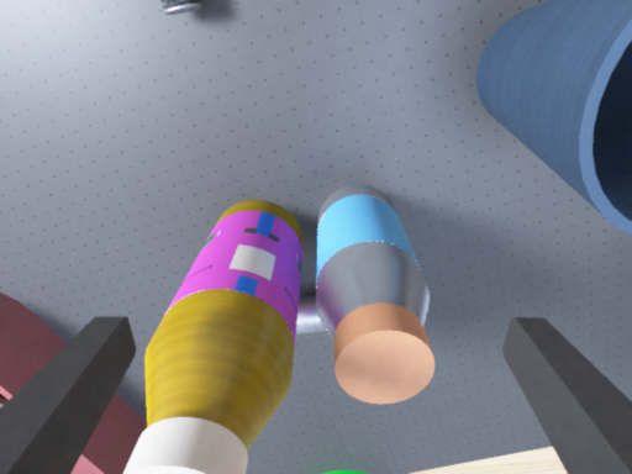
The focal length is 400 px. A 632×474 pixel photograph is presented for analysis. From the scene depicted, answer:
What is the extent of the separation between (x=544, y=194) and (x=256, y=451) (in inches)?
10.55

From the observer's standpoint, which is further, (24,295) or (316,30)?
(24,295)

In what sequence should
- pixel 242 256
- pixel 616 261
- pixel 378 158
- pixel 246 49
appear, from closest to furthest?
pixel 242 256 < pixel 246 49 < pixel 378 158 < pixel 616 261

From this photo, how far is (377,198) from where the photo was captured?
191mm

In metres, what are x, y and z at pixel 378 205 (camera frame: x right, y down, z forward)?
(0.029, -0.015, 0.182)

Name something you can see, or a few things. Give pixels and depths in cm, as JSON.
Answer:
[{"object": "cup", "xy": [562, 94], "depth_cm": 10.0}, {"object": "bottle", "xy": [224, 346], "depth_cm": 11.8}]

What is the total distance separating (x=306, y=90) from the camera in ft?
0.607

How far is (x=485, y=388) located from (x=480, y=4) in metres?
0.231

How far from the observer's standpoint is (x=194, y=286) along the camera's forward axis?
0.462 ft

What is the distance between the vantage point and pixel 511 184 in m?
0.204

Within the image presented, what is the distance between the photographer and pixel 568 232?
0.216 metres

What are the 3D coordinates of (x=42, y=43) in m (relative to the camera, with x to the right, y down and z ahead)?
(-0.123, -0.087, 0.178)

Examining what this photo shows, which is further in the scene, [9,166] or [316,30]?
[9,166]

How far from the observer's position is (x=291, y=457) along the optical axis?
1.006 ft

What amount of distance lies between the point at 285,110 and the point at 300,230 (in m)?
0.063

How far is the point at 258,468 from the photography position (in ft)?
1.029

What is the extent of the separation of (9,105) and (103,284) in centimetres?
10.4

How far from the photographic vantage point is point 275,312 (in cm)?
13.8
